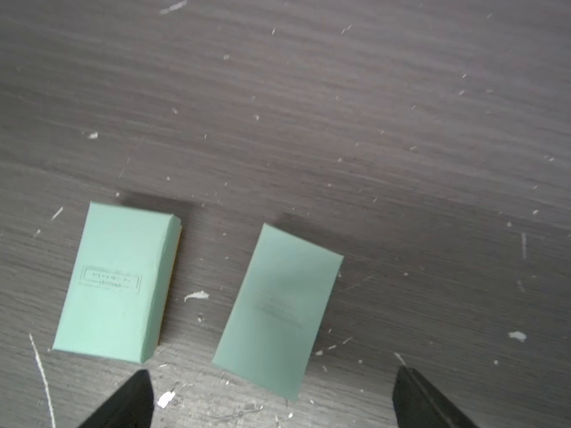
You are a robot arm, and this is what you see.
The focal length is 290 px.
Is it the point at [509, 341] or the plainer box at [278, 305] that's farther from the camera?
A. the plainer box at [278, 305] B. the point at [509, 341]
B. the point at [509, 341]
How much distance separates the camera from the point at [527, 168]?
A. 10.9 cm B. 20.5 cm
B. 20.5 cm
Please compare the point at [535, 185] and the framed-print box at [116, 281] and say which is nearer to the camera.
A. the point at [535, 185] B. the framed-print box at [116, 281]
B. the framed-print box at [116, 281]
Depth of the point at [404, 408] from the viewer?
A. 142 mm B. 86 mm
B. 86 mm
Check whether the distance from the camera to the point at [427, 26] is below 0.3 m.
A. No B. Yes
B. Yes
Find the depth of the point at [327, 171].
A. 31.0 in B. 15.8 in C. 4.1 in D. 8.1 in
D. 8.1 in
